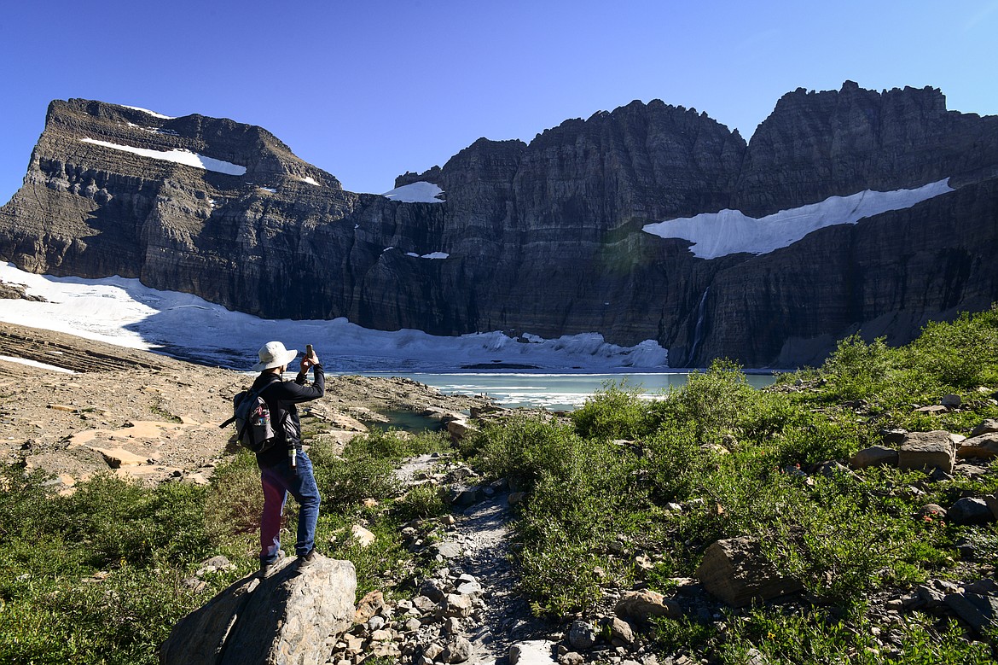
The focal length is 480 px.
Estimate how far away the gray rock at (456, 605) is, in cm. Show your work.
Endpoints: (440, 605), (472, 605)
True size ~ 30.8 cm
Apparent size = 472 - 440 = 32 px
Distance = focal length * true size / apparent size = 480 * 30.8 / 32 = 462.0 cm
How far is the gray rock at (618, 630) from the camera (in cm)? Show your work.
Endpoints: (613, 616), (628, 645)
True size ~ 25.1 cm
Apparent size = sqrt((628 - 613)**2 + (645 - 616)**2) = 33 px
Distance = focal length * true size / apparent size = 480 * 25.1 / 33 = 365.1 cm
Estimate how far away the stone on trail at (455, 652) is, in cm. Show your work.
Endpoints: (445, 662), (468, 639)
True size ~ 26.7 cm
Apparent size = sqrt((468 - 445)**2 + (662 - 639)**2) = 33 px
Distance = focal length * true size / apparent size = 480 * 26.7 / 33 = 388.4 cm
